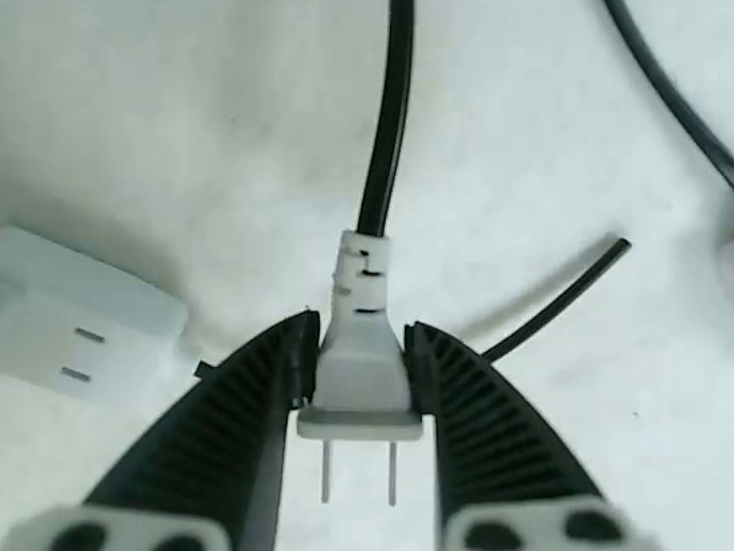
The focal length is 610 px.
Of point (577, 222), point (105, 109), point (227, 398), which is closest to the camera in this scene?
point (227, 398)

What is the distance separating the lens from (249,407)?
102 mm

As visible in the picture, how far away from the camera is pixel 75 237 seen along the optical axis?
0.493 ft

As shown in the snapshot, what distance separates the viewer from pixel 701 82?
149 millimetres

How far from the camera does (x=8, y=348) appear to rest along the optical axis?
150mm

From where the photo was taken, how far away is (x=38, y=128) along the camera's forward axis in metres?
0.139

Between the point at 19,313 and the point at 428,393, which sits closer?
the point at 428,393

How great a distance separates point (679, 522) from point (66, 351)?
195mm

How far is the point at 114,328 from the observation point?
15.6 cm

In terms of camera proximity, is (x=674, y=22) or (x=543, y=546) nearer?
(x=543, y=546)

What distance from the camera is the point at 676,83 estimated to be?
0.149m

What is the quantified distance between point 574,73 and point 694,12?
3.1 centimetres

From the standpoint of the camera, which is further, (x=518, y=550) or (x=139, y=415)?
(x=139, y=415)

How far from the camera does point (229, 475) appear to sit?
3.48 inches

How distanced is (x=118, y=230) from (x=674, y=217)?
0.143 m

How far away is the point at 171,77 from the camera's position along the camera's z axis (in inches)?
5.42

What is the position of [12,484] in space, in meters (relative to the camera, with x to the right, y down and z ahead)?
(-0.101, 0.060, 0.177)

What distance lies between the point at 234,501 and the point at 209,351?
0.086m

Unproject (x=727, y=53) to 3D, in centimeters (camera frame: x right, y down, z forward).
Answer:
(8.7, -5.4, 14.7)

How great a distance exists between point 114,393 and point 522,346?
11.1 centimetres

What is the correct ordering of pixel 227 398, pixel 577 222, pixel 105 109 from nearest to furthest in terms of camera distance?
pixel 227 398, pixel 105 109, pixel 577 222

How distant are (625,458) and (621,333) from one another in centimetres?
4.5

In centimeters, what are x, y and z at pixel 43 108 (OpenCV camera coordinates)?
(-7.3, -3.8, 13.8)
